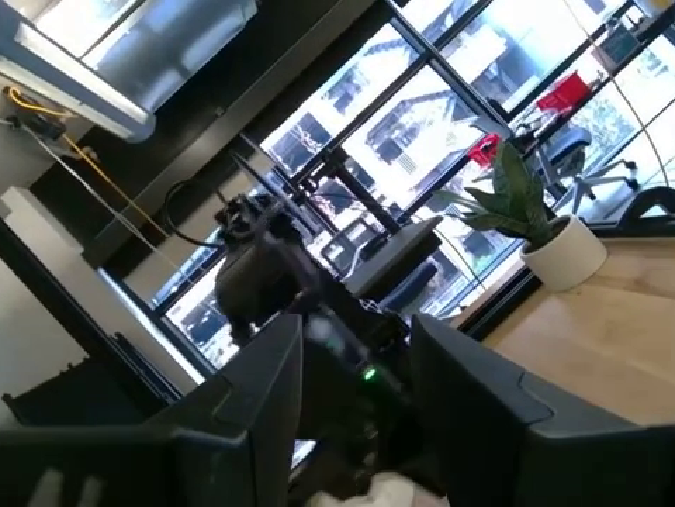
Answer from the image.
From this vantage point, how far off is point [353, 341]? About 0.32 metres from the camera.
Say whether point [18, 126] is located less than 2 metres from the camera that shot this. Nope
Quick one: depth of point [452, 282]? 3.47 metres, roughly.
What's the z-distance of point [294, 23] from the camera? It's roughly 3.24 metres from the lens.
